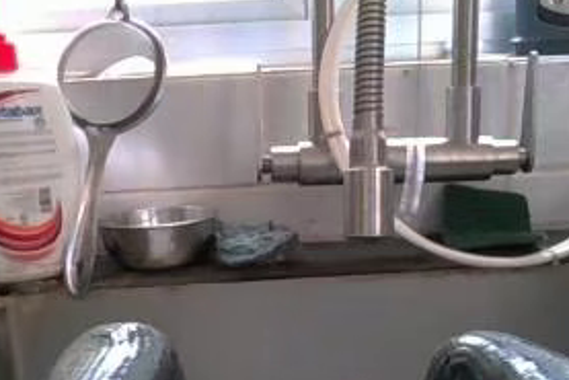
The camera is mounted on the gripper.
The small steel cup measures 0.08 metres across.
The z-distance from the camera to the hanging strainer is 0.56 metres.
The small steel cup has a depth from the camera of 0.55 metres.
